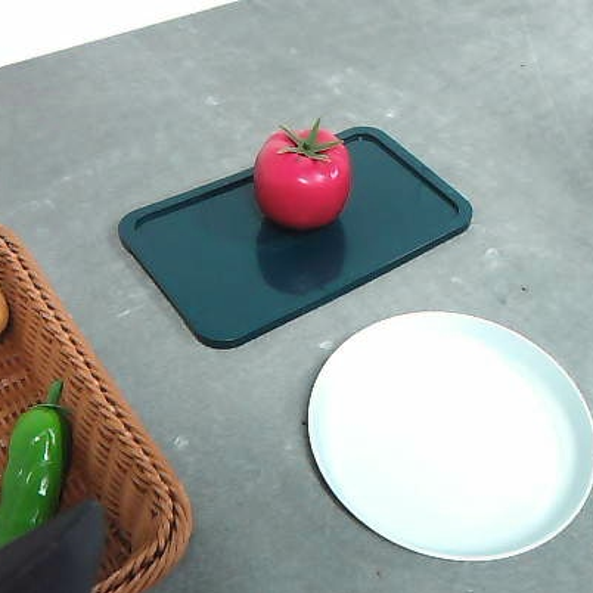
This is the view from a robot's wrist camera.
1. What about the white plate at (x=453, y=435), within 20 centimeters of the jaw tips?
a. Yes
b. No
b. No
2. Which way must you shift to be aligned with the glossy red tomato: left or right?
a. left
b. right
a. left
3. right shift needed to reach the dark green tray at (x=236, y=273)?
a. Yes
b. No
b. No
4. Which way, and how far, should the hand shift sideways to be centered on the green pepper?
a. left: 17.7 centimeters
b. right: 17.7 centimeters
a. left: 17.7 centimeters
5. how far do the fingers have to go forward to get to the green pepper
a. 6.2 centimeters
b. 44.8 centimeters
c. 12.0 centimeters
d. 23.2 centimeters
d. 23.2 centimeters
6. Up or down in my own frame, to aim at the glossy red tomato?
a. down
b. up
b. up
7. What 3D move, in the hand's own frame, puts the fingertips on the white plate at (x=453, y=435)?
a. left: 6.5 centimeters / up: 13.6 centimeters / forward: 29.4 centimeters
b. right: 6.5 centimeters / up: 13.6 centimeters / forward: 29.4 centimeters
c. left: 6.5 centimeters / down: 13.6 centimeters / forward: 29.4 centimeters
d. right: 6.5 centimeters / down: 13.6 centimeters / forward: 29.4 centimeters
d. right: 6.5 centimeters / down: 13.6 centimeters / forward: 29.4 centimeters
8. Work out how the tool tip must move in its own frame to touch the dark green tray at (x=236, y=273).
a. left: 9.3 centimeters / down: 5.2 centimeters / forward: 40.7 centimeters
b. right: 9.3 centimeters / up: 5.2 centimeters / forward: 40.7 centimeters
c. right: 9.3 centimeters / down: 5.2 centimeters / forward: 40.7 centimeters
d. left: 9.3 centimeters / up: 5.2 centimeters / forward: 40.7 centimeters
a. left: 9.3 centimeters / down: 5.2 centimeters / forward: 40.7 centimeters
